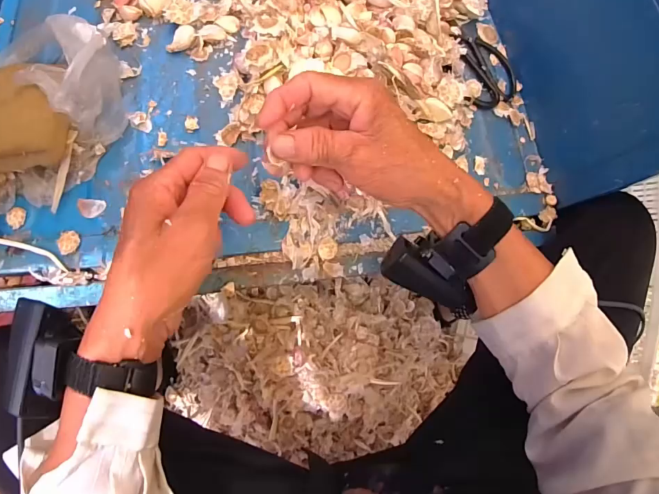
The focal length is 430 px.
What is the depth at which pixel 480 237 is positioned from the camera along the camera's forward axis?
0.272 metres

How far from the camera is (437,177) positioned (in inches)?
10.16

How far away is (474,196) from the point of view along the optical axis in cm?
26.2

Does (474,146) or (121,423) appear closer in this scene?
(121,423)

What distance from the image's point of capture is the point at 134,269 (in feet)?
0.664

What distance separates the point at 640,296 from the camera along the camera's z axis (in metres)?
0.356

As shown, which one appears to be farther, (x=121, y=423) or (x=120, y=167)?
(x=120, y=167)

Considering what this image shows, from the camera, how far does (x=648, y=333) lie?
65.2cm

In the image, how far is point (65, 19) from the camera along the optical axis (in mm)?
257

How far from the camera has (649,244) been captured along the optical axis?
14.20 inches

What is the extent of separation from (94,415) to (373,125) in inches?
9.06

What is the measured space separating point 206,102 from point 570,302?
343mm

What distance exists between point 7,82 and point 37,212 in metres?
0.119

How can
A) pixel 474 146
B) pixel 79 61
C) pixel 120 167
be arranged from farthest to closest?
pixel 474 146 → pixel 120 167 → pixel 79 61

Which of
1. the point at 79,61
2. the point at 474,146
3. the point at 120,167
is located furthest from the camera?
the point at 474,146

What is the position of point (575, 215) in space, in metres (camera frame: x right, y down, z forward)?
(0.271, -0.028, 0.411)

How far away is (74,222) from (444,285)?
0.303 metres

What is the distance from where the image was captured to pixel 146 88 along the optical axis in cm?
34.3

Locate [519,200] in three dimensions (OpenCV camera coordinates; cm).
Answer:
(21.0, -4.7, 43.5)

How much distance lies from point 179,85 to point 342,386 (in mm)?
369

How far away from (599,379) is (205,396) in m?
0.467

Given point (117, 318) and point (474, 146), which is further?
point (474, 146)

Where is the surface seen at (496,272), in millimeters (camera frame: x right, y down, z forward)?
(114, 19, 275)
